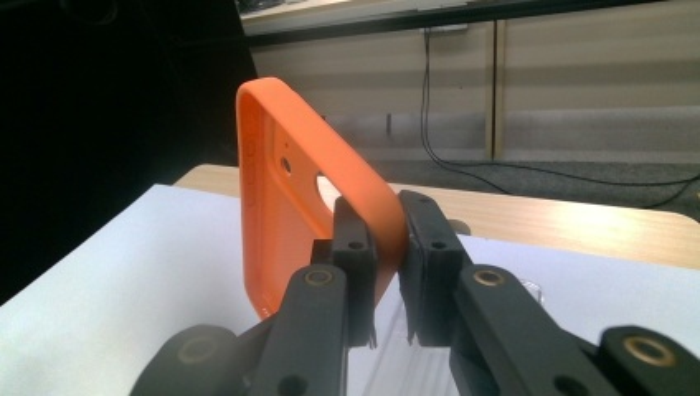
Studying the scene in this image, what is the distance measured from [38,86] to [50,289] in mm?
832

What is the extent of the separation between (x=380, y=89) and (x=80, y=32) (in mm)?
1079

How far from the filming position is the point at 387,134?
6.557 feet

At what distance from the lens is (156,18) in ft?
4.276

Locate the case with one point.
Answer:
(284,205)

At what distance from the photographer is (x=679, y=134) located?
1446 mm

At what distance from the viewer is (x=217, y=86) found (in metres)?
1.414

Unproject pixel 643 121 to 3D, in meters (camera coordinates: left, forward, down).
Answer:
(-1.287, 1.559, -0.333)

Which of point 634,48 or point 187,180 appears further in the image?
point 634,48

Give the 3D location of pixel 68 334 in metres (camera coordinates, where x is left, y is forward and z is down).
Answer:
(0.338, 0.429, 0.165)

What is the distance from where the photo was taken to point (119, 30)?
125.7 centimetres

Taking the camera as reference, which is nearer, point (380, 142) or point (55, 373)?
point (55, 373)

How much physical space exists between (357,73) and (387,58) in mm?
153

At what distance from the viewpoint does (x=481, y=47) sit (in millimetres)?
1299

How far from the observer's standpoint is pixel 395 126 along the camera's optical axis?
2.050 meters

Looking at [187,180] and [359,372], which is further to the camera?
[187,180]

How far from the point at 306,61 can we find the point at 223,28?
0.423 meters

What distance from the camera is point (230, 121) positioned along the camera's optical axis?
1.518m
